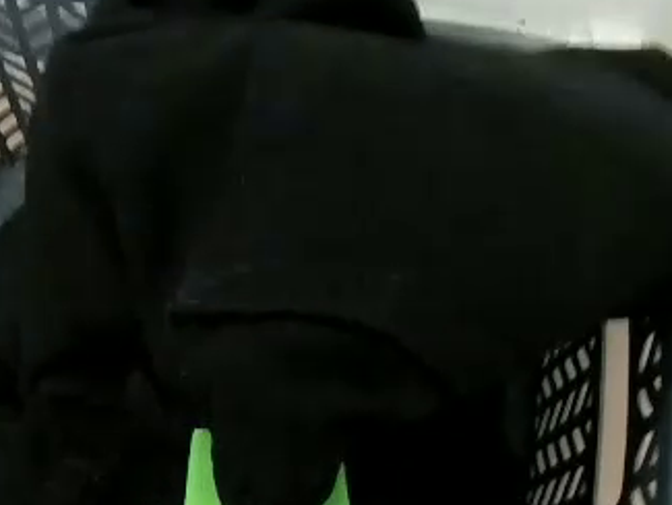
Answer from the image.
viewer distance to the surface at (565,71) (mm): 186
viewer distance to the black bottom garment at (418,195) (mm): 144
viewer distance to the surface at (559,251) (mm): 151
